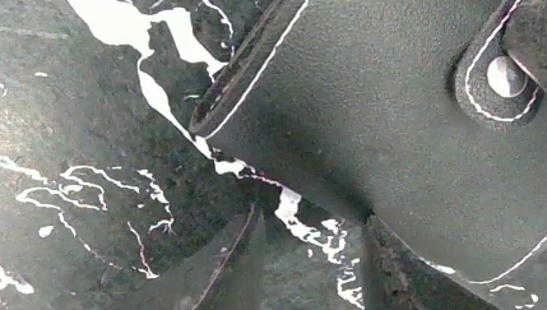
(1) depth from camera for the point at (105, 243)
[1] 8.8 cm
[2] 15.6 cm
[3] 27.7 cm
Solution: 2
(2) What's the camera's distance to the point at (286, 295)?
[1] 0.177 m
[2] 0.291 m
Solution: 1
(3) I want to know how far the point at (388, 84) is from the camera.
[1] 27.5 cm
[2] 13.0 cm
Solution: 2
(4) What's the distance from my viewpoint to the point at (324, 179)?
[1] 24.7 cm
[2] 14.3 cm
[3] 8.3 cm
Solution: 2
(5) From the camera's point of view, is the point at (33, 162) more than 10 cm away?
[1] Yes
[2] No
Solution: 1
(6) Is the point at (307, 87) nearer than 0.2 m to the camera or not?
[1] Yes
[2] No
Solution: 1
